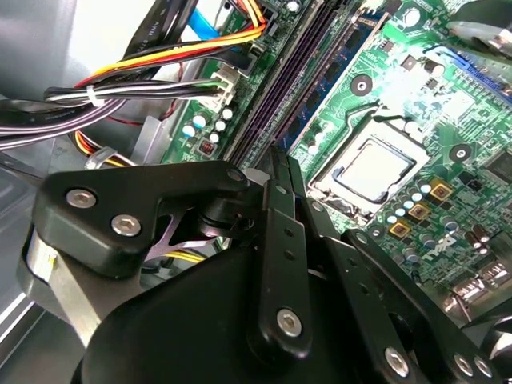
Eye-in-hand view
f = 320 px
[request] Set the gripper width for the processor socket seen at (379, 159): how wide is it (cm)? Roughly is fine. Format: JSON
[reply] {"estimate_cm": 6}
